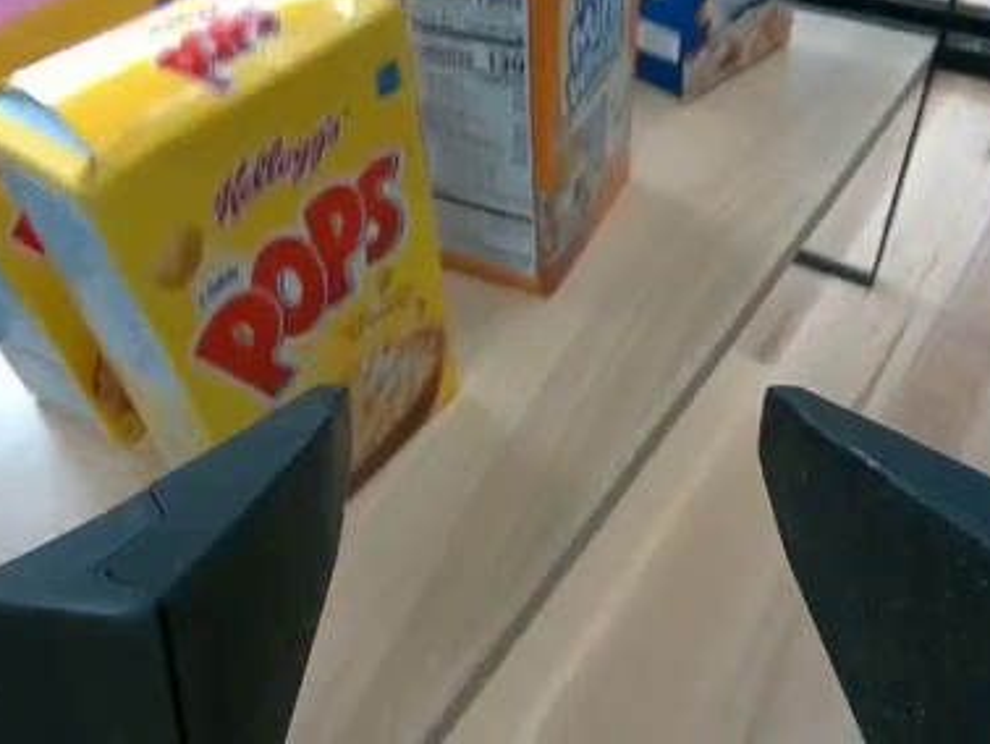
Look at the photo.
Query: In a right-to-left scan of the image, is the yellow cereal box near x=202, y=142 met before or after the midpoint?
Result: After
Query: Which side should I shove the yellow cereal box near x=202, y=142 from, right or left, so it slides out of the frame across the more distant side edge?
Result: Left
